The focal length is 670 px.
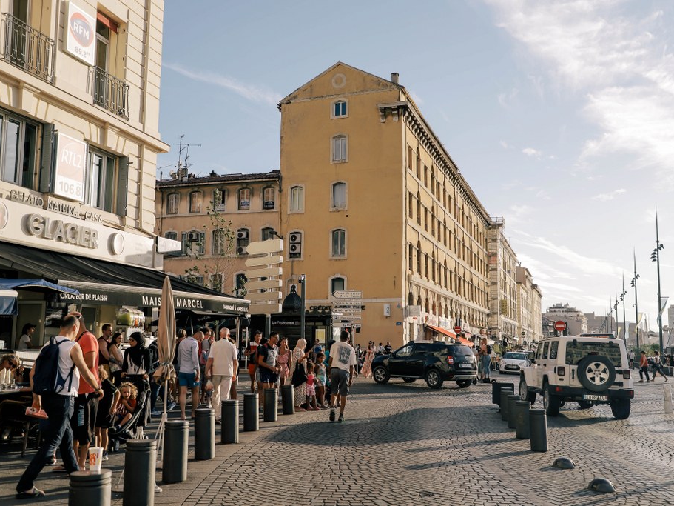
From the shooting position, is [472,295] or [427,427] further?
[472,295]

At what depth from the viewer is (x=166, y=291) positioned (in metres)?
8.18

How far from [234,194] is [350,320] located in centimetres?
2088

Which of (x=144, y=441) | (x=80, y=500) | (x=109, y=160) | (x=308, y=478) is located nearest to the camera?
(x=80, y=500)

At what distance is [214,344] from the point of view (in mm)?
13454

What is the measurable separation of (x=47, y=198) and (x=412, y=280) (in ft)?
99.6

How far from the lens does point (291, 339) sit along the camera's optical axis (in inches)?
1392

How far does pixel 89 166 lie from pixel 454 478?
12.5 m

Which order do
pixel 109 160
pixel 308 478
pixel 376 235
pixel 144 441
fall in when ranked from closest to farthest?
1. pixel 144 441
2. pixel 308 478
3. pixel 109 160
4. pixel 376 235

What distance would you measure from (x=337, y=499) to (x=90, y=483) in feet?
8.99

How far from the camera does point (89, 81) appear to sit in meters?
16.3

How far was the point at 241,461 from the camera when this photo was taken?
9252mm

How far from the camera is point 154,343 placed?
16.0 meters

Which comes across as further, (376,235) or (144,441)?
(376,235)

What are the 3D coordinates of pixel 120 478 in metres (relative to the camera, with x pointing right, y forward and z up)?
(-2.45, 7.66, -2.56)

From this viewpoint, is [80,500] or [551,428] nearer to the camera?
[80,500]

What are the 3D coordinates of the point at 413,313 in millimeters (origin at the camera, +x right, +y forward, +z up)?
(4691, 41319, -3732)

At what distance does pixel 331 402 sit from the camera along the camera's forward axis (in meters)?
14.8

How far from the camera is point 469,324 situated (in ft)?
213

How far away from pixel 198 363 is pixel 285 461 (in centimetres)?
470

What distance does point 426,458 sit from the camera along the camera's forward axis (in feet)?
31.2

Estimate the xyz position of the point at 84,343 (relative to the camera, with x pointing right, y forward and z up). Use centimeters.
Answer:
(-300, 803, -107)

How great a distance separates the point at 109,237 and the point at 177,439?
10.0 m
